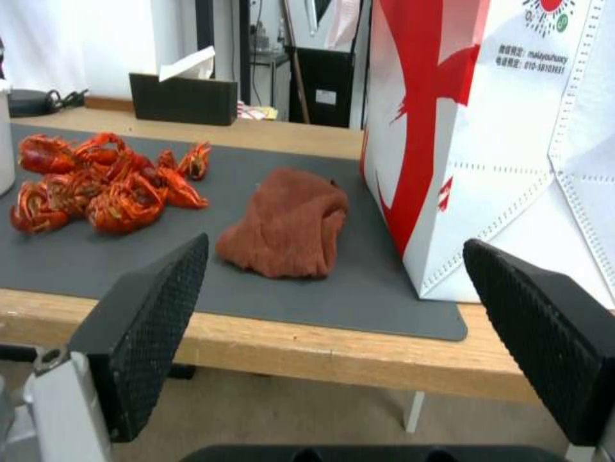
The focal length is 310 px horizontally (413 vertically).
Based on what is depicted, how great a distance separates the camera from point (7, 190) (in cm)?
39.5

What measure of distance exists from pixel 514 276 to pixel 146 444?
3.918 feet

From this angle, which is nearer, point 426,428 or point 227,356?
point 227,356

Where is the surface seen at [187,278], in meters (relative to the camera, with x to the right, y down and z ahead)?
(-0.039, 0.011, 0.099)

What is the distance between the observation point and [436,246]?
275mm

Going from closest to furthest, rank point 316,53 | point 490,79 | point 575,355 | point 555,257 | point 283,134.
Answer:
point 575,355 → point 490,79 → point 555,257 → point 283,134 → point 316,53

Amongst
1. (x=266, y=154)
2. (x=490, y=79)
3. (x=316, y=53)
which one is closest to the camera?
(x=490, y=79)

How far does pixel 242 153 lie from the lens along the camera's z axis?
1.995ft

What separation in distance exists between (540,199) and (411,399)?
3.127ft

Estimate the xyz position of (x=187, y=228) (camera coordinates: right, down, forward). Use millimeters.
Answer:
(-141, -3, 362)

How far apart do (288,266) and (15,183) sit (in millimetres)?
404

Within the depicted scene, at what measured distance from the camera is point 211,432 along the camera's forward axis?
1.04 m

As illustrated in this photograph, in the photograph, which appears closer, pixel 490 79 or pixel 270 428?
pixel 490 79

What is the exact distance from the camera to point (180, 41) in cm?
94.0

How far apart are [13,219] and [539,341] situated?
0.42m

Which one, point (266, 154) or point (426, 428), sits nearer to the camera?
point (266, 154)

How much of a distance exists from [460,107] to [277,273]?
0.614 feet

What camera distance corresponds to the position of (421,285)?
289 mm

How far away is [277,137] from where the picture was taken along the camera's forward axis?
0.73 metres

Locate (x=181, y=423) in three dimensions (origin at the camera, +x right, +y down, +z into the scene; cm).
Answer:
(-43.3, 49.1, 105.9)

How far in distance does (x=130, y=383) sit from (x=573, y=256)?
368 mm

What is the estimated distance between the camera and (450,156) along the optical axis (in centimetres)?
24.9

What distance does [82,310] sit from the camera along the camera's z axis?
247 millimetres
